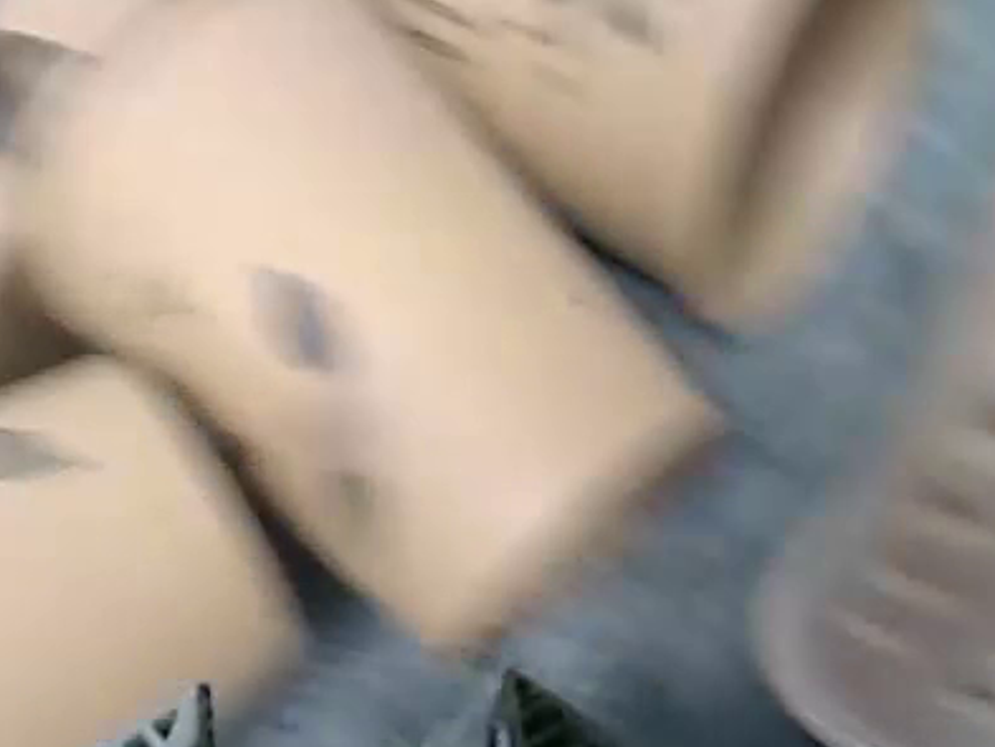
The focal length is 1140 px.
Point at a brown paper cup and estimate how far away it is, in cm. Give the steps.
Location: (269, 213)
Edge pixels: (211, 417), (498, 165)
Size in the image = √((498 − 211)² + (417 − 165)²) = 382 px
Actual size ≈ 5.1 cm
Distance = focal length × actual size ÷ size in the image = 1140 × 5.1 ÷ 382 = 15.2 cm
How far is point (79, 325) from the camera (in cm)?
16.7
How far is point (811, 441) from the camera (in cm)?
18.1
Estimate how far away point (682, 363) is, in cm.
18.9
